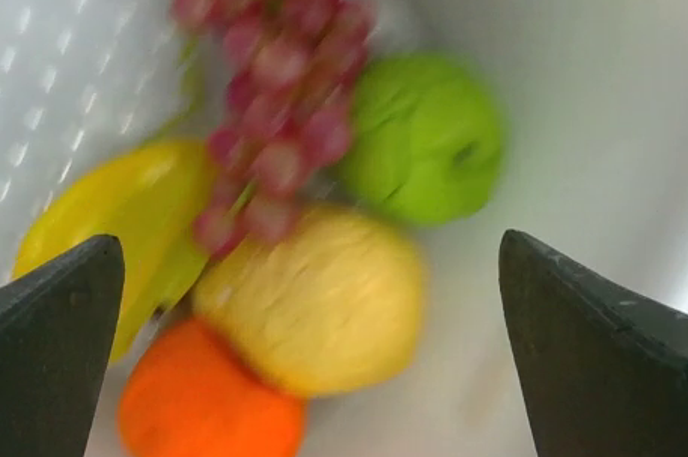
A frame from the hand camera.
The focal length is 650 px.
If someone who confuses left with right were asked to point at the object on the right here, which would they point at, the lemon at (316, 299) or the green apple at (422, 137)?
1. the lemon 2. the green apple
1.
If you packed items into a bag while scanning the picture left to right, would the banana at (113, 209) go in after the green apple at (422, 137)?
1. yes 2. no
2.
Say the banana at (113, 209) is blown rightward. Does it drift toward the middle or the edge of the image?
1. the edge 2. the middle
2.
